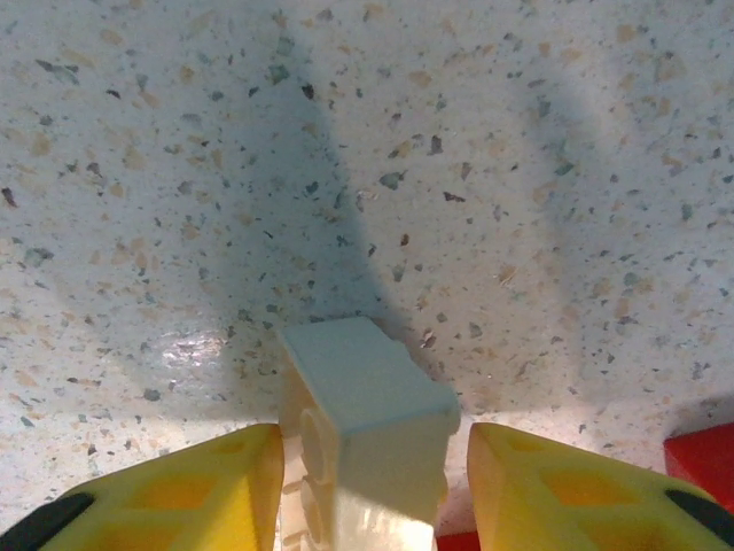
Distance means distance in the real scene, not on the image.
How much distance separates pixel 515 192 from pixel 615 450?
0.069 metres

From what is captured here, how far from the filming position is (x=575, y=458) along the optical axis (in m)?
0.072

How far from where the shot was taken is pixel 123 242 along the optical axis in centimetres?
8.6

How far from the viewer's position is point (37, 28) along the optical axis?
73 millimetres

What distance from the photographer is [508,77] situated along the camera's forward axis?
0.076 meters

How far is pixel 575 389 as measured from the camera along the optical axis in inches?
3.93

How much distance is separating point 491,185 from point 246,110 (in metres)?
0.046

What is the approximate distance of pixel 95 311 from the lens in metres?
0.091

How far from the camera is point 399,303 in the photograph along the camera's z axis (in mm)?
92

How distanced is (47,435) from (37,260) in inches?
1.73

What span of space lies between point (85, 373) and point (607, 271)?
112 millimetres

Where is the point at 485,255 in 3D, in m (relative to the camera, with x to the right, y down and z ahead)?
(0.023, -0.005, 0.088)

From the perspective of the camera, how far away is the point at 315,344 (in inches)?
3.36

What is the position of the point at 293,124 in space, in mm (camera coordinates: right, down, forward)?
(-13, -27, 79)

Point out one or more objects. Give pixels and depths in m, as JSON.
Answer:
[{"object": "loose cream brick", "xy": [365, 396], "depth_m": 0.074}, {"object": "red brick", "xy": [702, 457], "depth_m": 0.099}]
